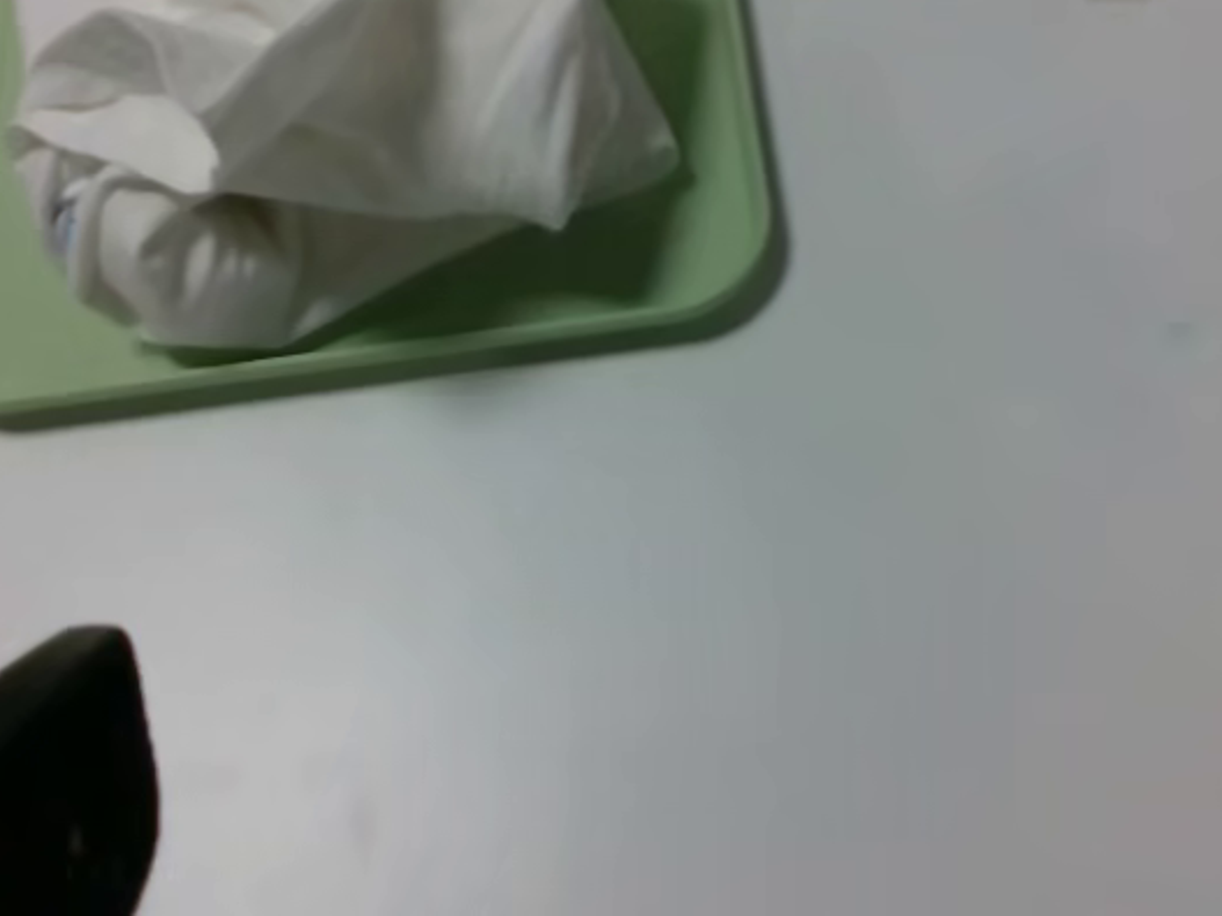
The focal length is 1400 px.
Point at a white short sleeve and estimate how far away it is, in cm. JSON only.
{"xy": [337, 56], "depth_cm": 32.2}
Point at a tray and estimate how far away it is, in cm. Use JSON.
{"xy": [722, 151], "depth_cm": 42.4}
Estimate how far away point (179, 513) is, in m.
0.403
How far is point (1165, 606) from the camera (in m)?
0.361
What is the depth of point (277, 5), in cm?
35.6
